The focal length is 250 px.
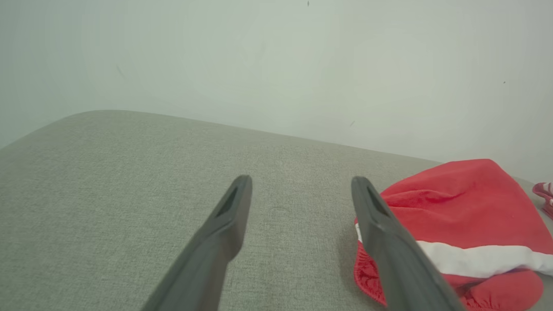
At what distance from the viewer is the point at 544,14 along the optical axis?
21.98 inches

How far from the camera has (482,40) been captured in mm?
593

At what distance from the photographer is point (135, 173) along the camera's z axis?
0.299m

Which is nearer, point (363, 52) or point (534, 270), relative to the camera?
point (534, 270)

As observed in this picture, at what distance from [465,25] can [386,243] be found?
74.5cm

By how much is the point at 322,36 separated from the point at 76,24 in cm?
55.5

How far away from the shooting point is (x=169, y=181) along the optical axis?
0.294 meters

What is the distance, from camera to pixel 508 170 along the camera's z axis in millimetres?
752

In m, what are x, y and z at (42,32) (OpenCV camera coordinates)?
(-0.528, -0.279, 0.581)

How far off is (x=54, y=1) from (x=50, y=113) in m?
0.271

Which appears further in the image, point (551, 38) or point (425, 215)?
point (551, 38)

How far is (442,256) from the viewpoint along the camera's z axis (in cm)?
20.6

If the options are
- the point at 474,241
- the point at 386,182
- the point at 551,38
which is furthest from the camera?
the point at 551,38

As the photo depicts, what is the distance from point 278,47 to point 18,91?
65.9cm

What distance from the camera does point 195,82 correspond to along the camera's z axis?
2.096 ft

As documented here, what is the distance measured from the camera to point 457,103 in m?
0.661

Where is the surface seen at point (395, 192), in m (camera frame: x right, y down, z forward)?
(0.142, 0.044, 0.283)

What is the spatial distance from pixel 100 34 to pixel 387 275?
29.15 inches

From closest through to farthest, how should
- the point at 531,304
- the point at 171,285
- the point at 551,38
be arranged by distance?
the point at 171,285
the point at 531,304
the point at 551,38

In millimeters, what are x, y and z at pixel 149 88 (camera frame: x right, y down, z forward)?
(-312, -166, 643)

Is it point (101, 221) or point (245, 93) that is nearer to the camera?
point (101, 221)

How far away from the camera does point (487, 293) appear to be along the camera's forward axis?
18.4 centimetres

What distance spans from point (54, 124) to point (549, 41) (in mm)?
1112
